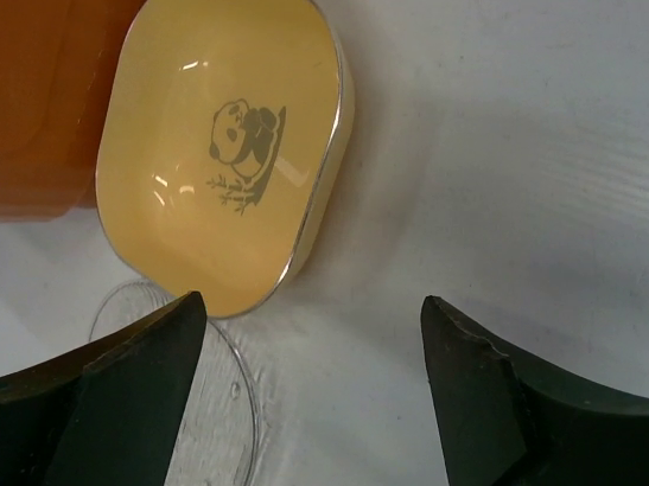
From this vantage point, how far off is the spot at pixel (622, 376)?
0.15 m
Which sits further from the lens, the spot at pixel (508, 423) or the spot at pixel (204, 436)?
the spot at pixel (204, 436)
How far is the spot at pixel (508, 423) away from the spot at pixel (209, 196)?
0.20 m
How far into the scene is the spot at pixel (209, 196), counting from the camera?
0.25 m
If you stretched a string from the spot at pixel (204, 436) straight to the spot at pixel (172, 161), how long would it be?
0.15 m
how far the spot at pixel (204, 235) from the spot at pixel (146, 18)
0.11 m
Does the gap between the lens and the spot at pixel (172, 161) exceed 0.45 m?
no
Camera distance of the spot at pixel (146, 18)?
0.23 m
